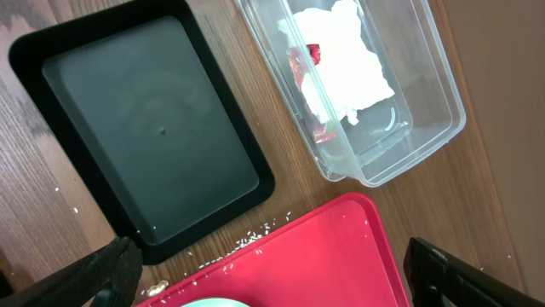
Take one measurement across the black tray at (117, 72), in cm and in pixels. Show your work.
Real span: about 28.9 cm
Opposite edges: (88, 16), (214, 229)
Span in pixels = sqrt((214 - 88)^2 + (229 - 16)^2) = 247 px
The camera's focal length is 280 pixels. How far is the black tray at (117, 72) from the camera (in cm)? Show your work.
Distance from the camera = focal length * real span / span in pixels = 280 * 28.9 / 247 = 32.8 cm
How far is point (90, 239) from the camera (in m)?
0.321
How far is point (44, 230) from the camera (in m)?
0.307
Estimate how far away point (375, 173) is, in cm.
33.9
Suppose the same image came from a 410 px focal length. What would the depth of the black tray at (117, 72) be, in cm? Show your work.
Distance from the camera = focal length * real span / span in pixels = 410 * 28.9 / 247 = 48.0 cm
